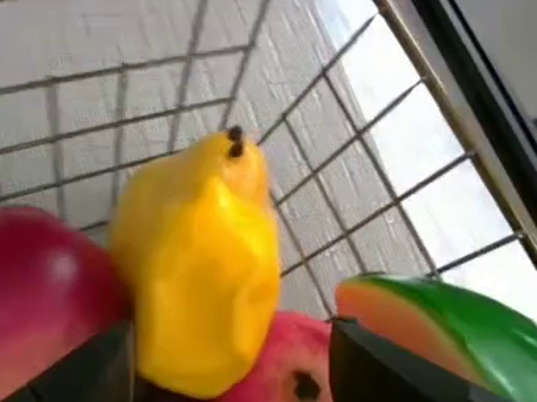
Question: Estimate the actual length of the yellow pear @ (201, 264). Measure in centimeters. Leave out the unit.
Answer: 7.8

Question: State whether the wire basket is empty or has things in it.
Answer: It has things in it.

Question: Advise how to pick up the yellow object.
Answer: Grip it gently around its sides.

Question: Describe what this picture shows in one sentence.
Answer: A close-up of a wire basket holding glossy, fruit-like objects, including a lumpy yellow one, red ones and a green and orange one, with dark gripper fingers at the bottom edge.

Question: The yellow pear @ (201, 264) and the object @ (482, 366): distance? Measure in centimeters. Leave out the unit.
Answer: 7.5

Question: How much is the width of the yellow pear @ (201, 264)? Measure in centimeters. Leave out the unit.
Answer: 4.7

